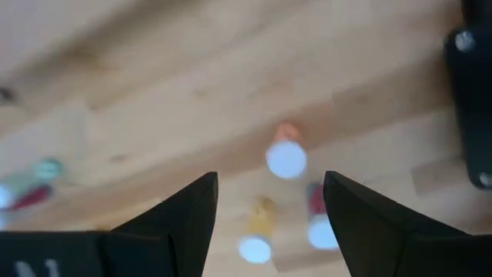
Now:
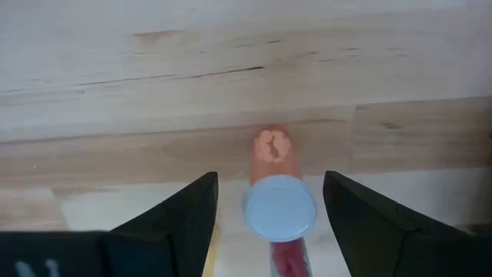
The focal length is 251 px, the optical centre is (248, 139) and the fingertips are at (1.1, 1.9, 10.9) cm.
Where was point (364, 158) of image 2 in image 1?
[352, 125]
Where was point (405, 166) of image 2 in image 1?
[385, 122]
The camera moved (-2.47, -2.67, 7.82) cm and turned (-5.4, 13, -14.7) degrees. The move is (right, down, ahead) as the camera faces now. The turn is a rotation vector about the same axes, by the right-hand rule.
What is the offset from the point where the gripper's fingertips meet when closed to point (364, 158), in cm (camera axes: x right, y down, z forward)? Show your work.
Same point in image 1: (352, 125)
Lens distortion: small
Corrected for the turn = (352, 125) rotated by (5.4, -13, 14.7) degrees = (294, 121)
Parallax in x = 294 - 364 = -70 px
Pixels from centre = 294 - 248 = 46 px
Depth = (focal length × move right - pixels from centre × move ahead) / parallax = (251 × (-2.47) - 46 × 7.82) / (-70) = (-619.97 - 359.72) / (-70) = -979.69 / (-70) = 14.0 cm
Right of the camera = (x - centre x) × depth / focal length = (364 - 248) × 14.0 / 251 = 6.5 cm
Down from the camera = (y - centre y) × depth / focal length = (158 - 139) × 14.0 / 251 = 1.1 cm
From the fingertips = (right, down, depth) - fingertips = (6.5, 1.1, 14.0) - (1.1, 1.9, 10.9) = (5.4, -0.8, 3.1) cm
Between the fingers? no
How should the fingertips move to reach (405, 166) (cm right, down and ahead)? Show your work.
Same point in image 1: (385, 122)
Lens distortion: small
Corrected for the turn = (385, 122) rotated by (5.4, -13, 14.7) degrees = (322, 126)
Parallax in x = 322 - 405 = -83 px
Pixels from centre = 322 - 248 = 74 px
Depth = (focal length × move right - pixels from centre × move ahead) / parallax = (251 × (-2.47) - 74 × 7.82) / (-83) = (-619.97 - 578.68) / (-83) = -1198.65 / (-83) = 14.4 cm
Right of the camera = (x - centre x) × depth / focal length = (405 - 248) × 14.4 / 251 = 9.0 cm
Down from the camera = (y - centre y) × depth / focal length = (166 - 139) × 14.4 / 251 = 1.5 cm
From the fingertips = (right, down, depth) - fingertips = (9.0, 1.5, 14.4) - (1.1, 1.9, 10.9) = (7.9, -0.4, 3.5) cm
Between the fingers? no
